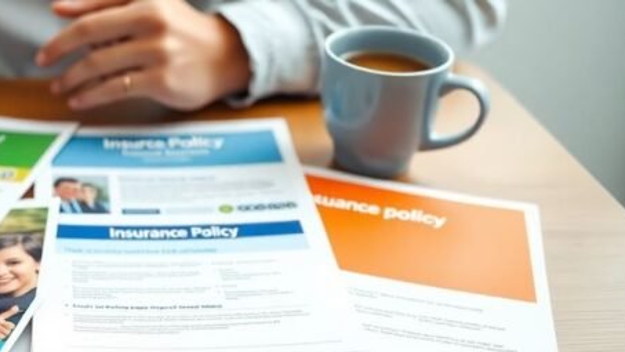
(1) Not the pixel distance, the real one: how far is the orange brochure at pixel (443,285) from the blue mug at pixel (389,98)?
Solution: Straight line: 0.177 m.
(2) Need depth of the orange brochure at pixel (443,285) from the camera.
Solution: Roughly 1.025 m.
